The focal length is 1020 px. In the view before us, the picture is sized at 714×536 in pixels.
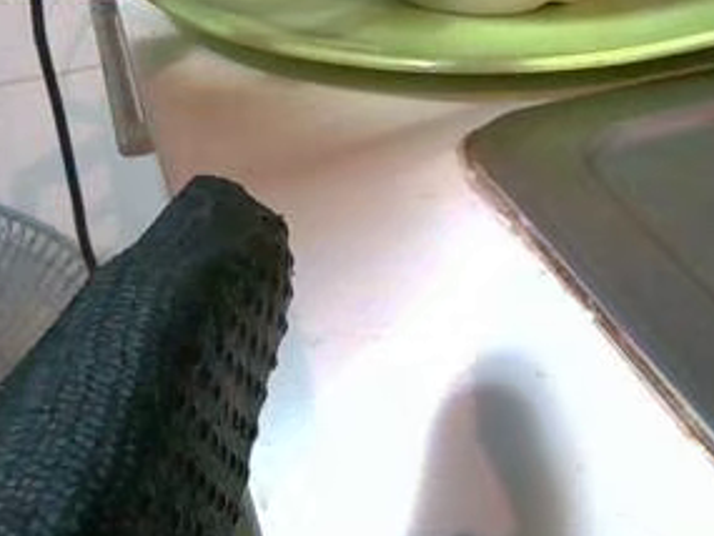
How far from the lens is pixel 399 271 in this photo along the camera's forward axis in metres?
0.196

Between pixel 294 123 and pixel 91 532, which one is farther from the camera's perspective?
pixel 294 123

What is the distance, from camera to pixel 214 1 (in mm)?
299

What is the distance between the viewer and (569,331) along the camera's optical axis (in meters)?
0.174

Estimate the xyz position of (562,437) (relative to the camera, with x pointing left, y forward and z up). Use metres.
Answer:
(-0.032, 0.155, -0.026)

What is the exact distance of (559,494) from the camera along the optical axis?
14.6 cm

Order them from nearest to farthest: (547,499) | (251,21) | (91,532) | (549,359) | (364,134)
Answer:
(91,532) < (547,499) < (549,359) < (364,134) < (251,21)

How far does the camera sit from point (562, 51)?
256mm

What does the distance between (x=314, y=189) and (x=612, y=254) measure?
7.0 centimetres

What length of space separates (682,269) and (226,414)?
0.123 m

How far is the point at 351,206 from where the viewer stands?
0.217 metres

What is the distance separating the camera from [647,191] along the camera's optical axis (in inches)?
8.09

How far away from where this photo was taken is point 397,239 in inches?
8.05

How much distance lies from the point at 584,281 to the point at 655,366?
0.99 inches

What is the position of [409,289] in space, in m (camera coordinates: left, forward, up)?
(-0.010, 0.191, -0.004)

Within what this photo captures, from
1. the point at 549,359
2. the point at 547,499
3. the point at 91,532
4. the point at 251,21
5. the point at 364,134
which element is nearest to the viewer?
the point at 91,532

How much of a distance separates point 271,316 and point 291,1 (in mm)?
223

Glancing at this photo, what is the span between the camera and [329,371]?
0.176 m

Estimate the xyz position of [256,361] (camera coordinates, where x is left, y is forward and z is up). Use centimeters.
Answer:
(0.9, 9.3, -0.8)

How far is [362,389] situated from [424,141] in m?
0.083

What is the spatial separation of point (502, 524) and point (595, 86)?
0.136m

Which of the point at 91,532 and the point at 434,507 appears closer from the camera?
the point at 91,532
